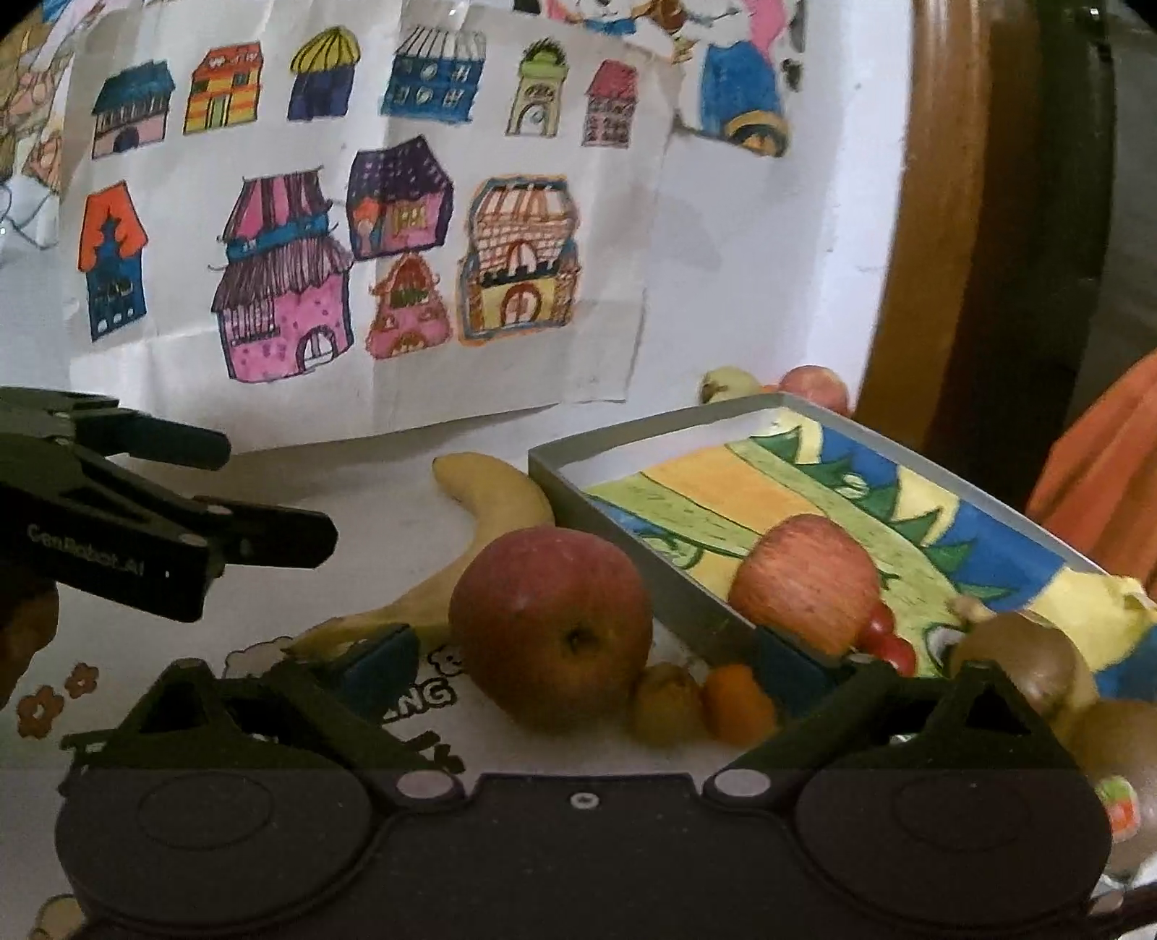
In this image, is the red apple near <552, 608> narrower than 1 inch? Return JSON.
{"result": false}
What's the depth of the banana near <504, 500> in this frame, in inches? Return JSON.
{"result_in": 10.6}
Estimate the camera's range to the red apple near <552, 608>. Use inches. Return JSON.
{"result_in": 6.3}
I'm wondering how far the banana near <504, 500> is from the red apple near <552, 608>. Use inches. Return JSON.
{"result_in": 4.6}
